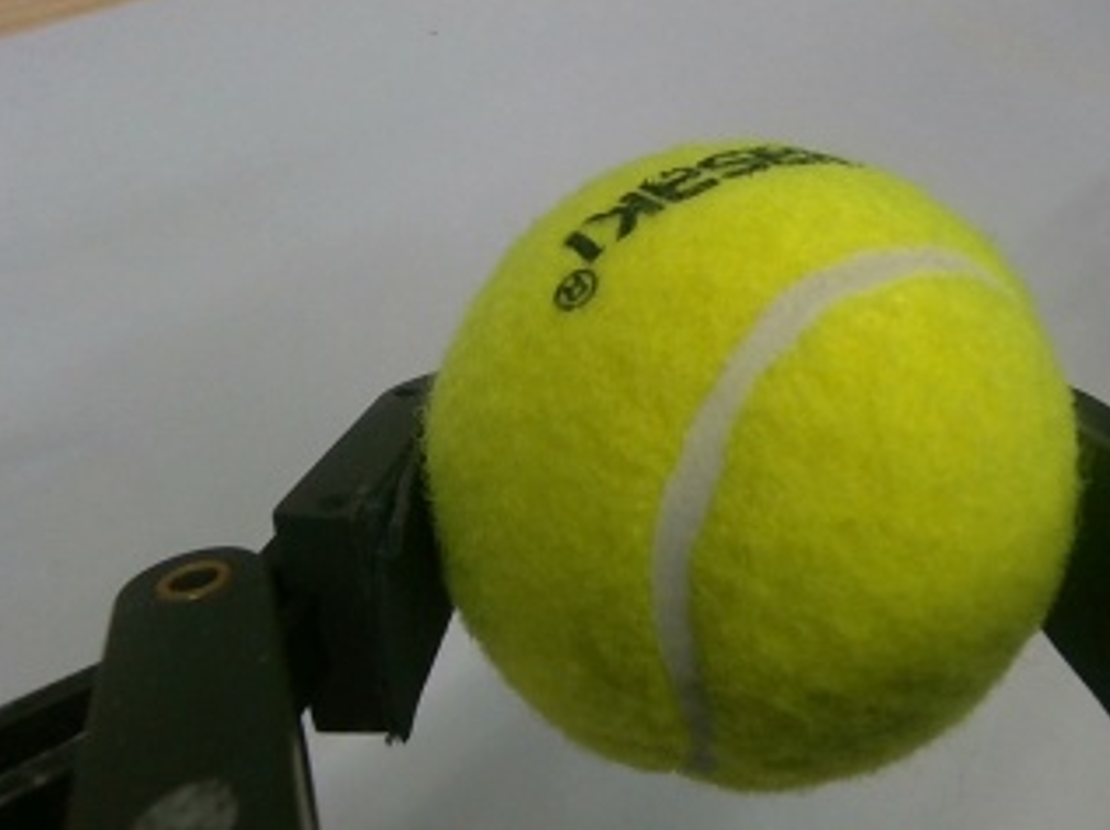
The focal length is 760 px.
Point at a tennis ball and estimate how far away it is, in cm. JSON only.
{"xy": [754, 422], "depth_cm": 5.9}
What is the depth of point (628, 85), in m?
0.29
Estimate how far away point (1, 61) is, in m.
0.22
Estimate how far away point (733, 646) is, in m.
0.06
